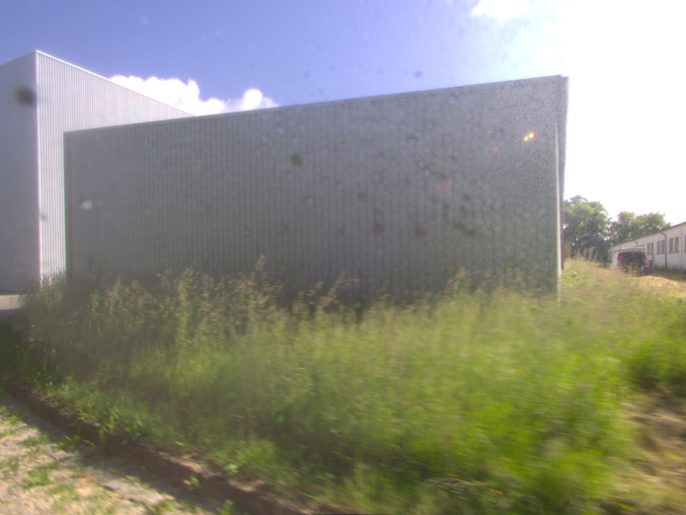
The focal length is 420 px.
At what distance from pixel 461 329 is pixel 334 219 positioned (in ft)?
15.5

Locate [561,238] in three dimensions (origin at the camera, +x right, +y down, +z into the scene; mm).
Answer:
(3831, -320, 7387)

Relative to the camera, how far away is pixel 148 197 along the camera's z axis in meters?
12.1

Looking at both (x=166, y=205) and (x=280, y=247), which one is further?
(x=166, y=205)

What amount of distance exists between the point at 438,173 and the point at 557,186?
6.93 feet

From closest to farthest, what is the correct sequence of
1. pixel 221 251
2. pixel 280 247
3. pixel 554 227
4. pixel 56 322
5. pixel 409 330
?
pixel 409 330 < pixel 56 322 < pixel 554 227 < pixel 280 247 < pixel 221 251

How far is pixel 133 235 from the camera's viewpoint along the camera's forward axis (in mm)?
12437

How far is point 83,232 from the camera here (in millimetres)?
13463

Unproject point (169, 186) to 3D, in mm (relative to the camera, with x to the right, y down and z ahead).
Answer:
(-4778, -1879, 11689)

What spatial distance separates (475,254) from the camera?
796 cm

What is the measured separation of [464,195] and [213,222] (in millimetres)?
6406

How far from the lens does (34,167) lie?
87.5ft

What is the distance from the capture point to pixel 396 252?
28.4ft

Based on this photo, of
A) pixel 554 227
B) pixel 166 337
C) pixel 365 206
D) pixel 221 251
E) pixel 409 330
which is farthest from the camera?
pixel 221 251

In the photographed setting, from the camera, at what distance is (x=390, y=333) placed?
17.4 feet

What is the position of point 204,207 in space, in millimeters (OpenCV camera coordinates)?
(-3645, -1258, 11119)

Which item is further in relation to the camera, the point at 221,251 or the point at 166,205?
the point at 166,205

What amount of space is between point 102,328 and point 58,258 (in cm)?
2571

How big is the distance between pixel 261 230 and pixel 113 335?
506cm

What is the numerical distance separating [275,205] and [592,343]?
7304mm

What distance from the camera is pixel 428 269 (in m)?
8.39

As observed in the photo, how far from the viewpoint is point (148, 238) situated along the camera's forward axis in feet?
39.6

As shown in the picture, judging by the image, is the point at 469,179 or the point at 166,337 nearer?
the point at 166,337
